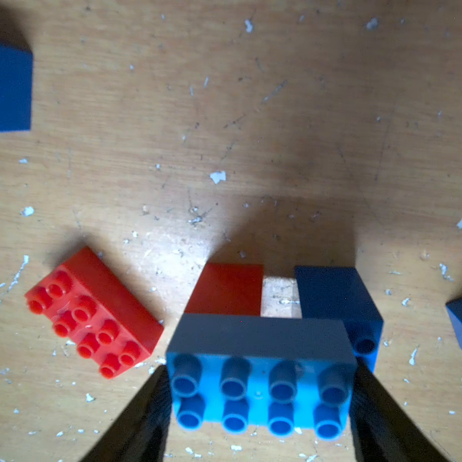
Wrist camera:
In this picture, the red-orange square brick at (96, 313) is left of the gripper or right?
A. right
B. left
B
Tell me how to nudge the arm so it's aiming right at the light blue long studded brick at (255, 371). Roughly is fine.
0cm right, 2cm up
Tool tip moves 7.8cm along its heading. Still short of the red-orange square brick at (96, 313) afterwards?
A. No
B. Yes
A
